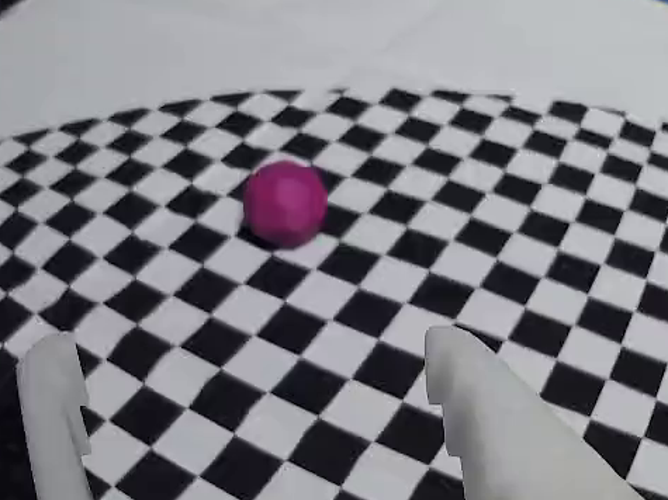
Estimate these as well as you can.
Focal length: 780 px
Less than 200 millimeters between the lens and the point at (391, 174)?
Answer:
no
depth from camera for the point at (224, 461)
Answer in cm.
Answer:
~23.8 centimeters
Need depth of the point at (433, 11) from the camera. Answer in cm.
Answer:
~48.9 centimeters
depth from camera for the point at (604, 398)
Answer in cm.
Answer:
~24.8 centimeters
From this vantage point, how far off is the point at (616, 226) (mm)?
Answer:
~318 millimeters
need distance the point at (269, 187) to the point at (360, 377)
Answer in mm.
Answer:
~84 millimeters
